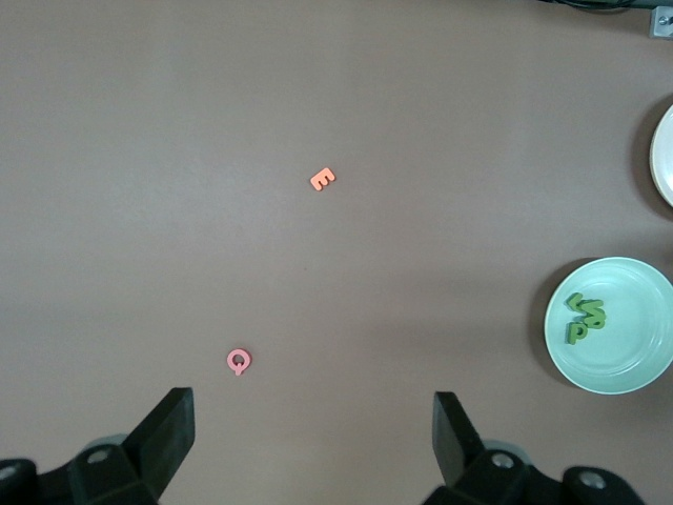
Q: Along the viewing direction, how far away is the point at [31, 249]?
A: 595 millimetres
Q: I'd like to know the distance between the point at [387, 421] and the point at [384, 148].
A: 404 millimetres
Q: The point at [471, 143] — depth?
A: 588 millimetres
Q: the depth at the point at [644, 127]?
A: 587 millimetres
